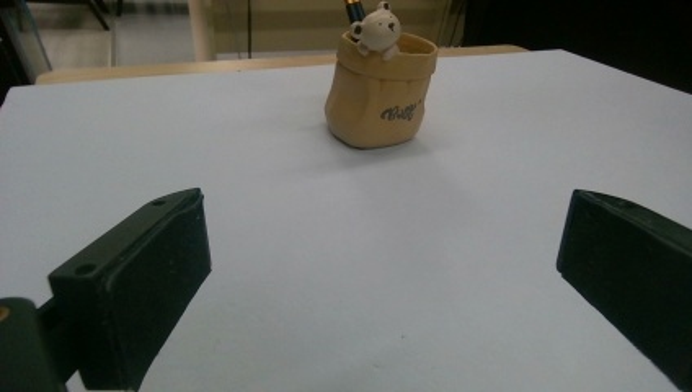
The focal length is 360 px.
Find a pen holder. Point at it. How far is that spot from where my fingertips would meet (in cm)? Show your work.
Where the fingertips would meet: at (376, 219), depth ~ 11.4 cm
Pen holder: at (379, 90), depth ~ 26.0 cm
Forward = object depth - fingertip depth = 26.0 - 11.4 = 14.6 cm
Right of the fingertips ~ 1.5 cm
Down from the fingertips ~ -8.5 cm
Total distance = sqrt(forward**2 + right**2 + down**2) = sqrt(14.6**2 + 1.5**2 + (-8.5)**2) = 17.0 cm
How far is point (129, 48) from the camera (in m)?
2.433
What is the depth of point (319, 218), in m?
0.220
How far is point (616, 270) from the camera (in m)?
0.077
